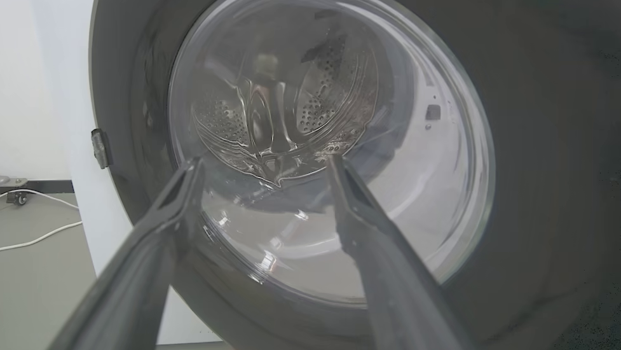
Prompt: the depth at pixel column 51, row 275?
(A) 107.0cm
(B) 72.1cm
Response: B

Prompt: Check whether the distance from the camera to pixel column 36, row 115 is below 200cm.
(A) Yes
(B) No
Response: A

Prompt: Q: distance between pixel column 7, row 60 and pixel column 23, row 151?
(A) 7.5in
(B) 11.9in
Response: B

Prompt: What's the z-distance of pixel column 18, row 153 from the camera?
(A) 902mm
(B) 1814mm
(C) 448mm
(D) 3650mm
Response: A

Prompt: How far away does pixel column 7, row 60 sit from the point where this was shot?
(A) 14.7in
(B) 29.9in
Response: B

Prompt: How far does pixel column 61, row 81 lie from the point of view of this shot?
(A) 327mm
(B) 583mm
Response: A

